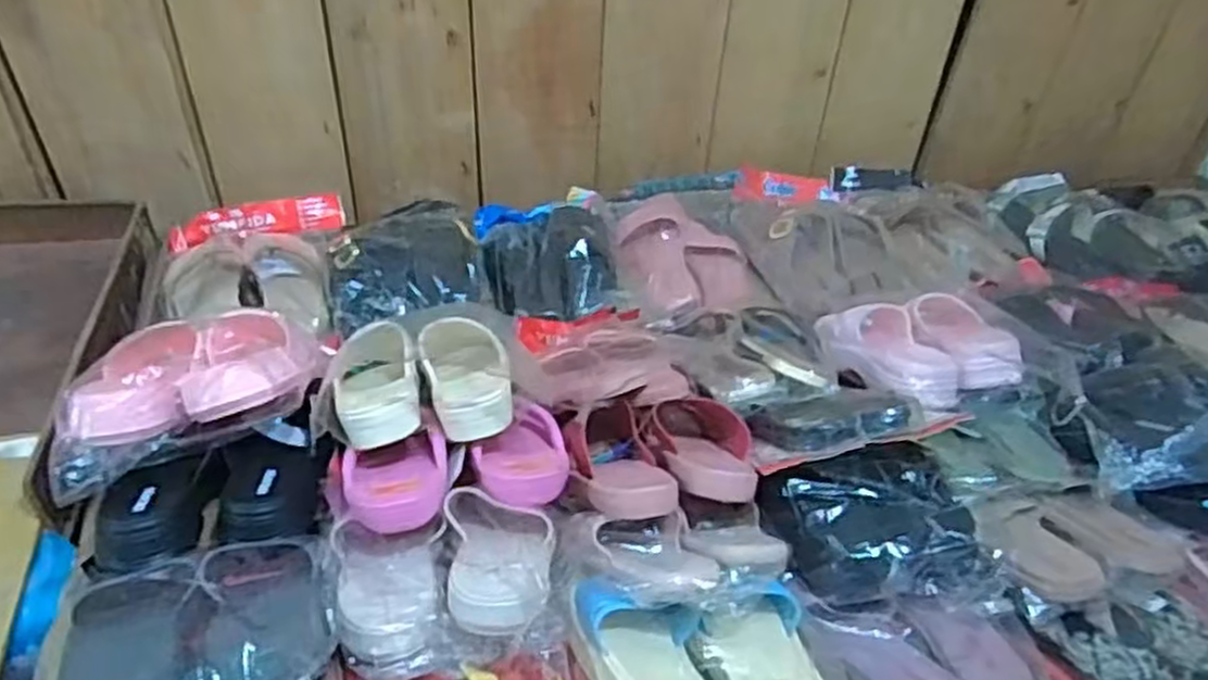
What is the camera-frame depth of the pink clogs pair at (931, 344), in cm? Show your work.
Opposite edges: (836, 367), (1016, 337)
Actual size across the line of sight ≈ 21.5 cm
Size in the image = √((1016 − 836)² + (367 − 337)²) = 182 px
Focal length ≈ 860 px
Depth = focal length × actual size ÷ size in the image = 860 × 21.5 ÷ 182 = 101.6 cm
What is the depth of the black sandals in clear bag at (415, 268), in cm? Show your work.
Opposite edges: (328, 283), (477, 243)
Actual size across the line of sight ≈ 19.8 cm
Size in the image = √((477 − 328)² + (283 − 243)²) = 154 px
Depth = focal length × actual size ÷ size in the image = 860 × 19.8 ÷ 154 = 110.6 cm
